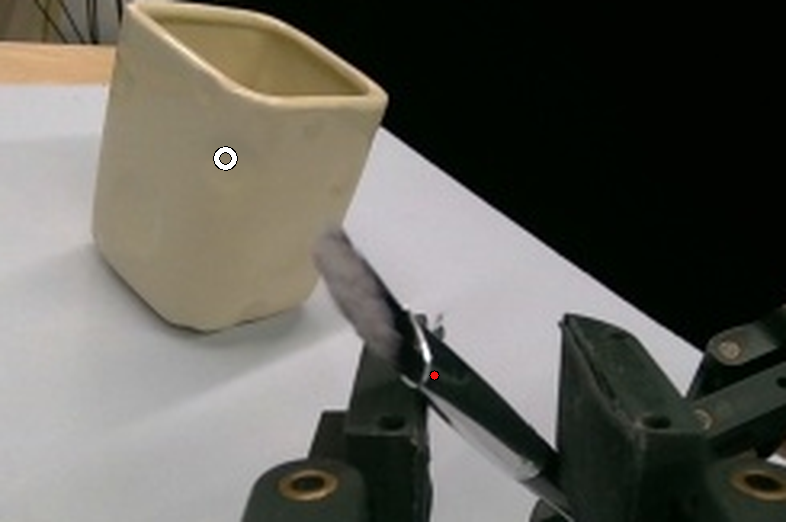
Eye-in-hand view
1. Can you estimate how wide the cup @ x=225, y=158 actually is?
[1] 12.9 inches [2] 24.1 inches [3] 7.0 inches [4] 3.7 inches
[4] 3.7 inches
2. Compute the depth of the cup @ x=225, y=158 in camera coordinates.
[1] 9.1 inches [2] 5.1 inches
[1] 9.1 inches
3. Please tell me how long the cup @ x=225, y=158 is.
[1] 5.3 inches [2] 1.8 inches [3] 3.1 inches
[1] 5.3 inches
